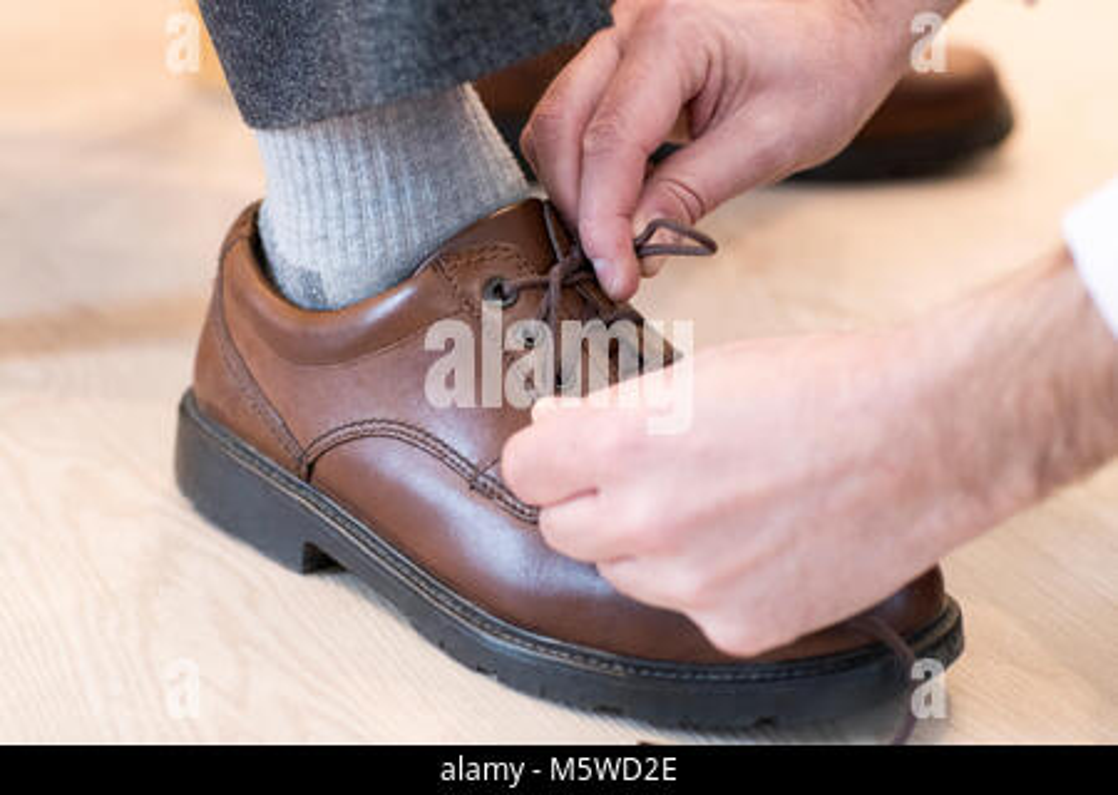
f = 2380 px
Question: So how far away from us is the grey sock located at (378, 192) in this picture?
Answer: It's roughly 87 cm from the lens.

